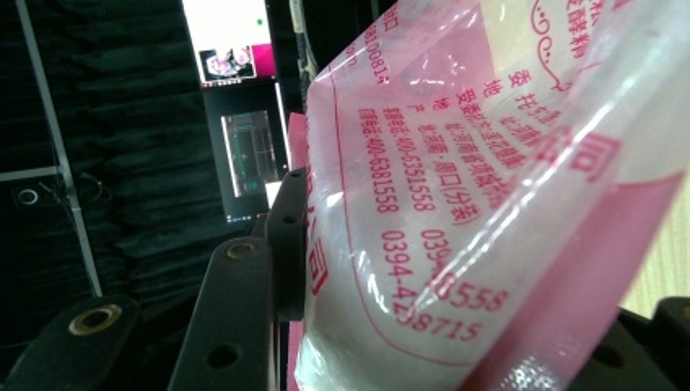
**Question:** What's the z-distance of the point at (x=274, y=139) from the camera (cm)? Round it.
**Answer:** Maybe 185 centimeters.

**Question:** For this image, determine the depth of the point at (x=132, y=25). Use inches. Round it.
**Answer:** Its depth is about 82 inches.

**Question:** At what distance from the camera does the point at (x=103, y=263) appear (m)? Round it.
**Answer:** Somewhere near 2.29 meters.

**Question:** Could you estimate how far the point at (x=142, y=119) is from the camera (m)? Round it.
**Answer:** 2.18 meters from the camera.

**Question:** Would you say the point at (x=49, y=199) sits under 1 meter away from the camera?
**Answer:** Nope.

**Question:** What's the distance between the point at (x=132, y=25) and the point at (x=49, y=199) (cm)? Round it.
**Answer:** Close to 121 centimeters.

